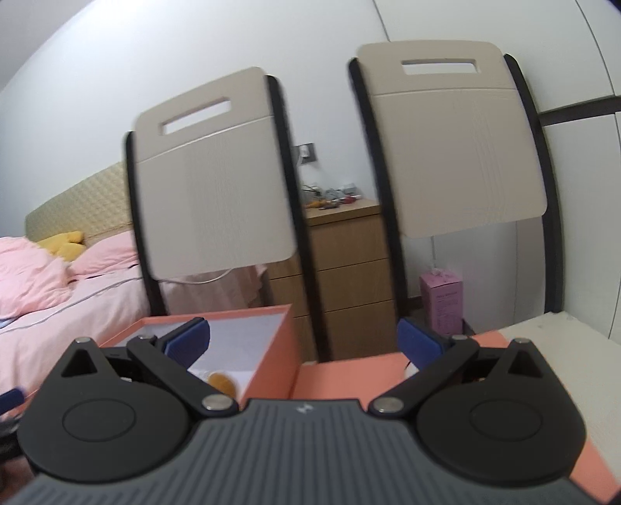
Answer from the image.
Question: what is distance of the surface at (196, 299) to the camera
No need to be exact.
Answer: 69 cm

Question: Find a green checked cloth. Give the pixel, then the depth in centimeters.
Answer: not in the image

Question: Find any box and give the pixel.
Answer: (271, 349)

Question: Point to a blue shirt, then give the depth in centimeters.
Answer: blue shirt not visible

